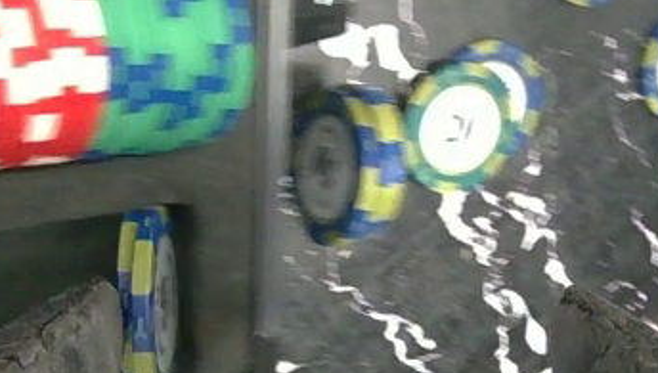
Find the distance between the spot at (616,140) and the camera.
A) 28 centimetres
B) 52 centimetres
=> A)
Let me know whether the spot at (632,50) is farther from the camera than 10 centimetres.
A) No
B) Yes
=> B)
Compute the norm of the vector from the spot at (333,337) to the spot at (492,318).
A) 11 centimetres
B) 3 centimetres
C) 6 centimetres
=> C)
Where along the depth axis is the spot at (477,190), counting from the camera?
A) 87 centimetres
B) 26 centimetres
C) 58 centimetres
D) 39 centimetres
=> B)
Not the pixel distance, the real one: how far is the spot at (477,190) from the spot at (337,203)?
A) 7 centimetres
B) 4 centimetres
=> A)
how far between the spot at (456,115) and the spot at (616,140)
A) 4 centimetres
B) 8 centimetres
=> B)
